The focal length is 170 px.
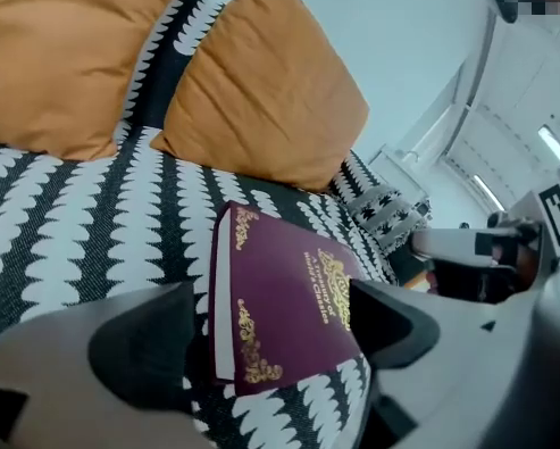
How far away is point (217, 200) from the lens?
0.228 meters

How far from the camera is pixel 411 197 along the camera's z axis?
1.021 m

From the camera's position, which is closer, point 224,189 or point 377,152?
point 224,189

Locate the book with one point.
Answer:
(284, 302)

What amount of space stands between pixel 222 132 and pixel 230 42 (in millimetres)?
140

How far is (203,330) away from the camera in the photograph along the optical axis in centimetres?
12.4

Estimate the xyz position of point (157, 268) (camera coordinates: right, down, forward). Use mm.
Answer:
(-101, 40, 125)

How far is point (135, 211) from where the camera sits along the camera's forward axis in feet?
0.455

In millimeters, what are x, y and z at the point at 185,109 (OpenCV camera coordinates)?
(-143, -170, 203)

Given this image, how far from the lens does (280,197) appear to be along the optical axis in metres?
0.359

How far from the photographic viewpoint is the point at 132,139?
20.6 centimetres

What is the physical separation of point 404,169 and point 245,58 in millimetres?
1276

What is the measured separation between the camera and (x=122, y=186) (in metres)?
0.143

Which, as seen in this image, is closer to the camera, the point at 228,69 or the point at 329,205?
the point at 228,69

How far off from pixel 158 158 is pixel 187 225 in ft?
0.441

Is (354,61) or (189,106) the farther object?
(354,61)

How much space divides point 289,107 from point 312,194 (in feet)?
0.832

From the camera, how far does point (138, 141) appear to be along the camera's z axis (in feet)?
0.685
